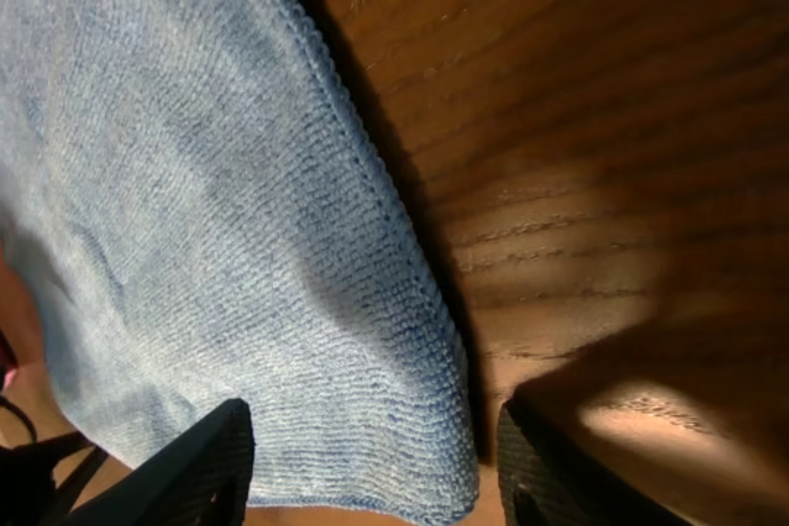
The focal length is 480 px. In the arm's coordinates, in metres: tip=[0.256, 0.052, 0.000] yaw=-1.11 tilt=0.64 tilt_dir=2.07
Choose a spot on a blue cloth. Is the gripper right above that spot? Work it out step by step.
Blue cloth: at (161, 151)
Going straight down, the gripper lands at: (396, 410)
Offset right in the image ≈ -0.093 m
Offset up in the image ≈ 0.040 m
Image right, in the arm's axes = (cos(yaw), sin(yaw)) = (cos(-1.11), sin(-1.11)) = (0.445, -0.896)
Image up, in the arm's axes = (-sin(yaw), cos(yaw)) = (0.896, 0.445)
Move = offset right * image right + offset up * image up = -0.093 * (0.445, -0.896) + 0.040 * (0.896, 0.445) = (-0.006, 0.101) m
Target = tip + move = (0.256, 0.052) + (-0.006, 0.101) = (0.250, 0.153) m
Distance to move = sqrt((-0.006)^2 + 0.101^2) = 0.101 m
Lined up (within 0.02 m)? 0.101 >= 0.02, so no
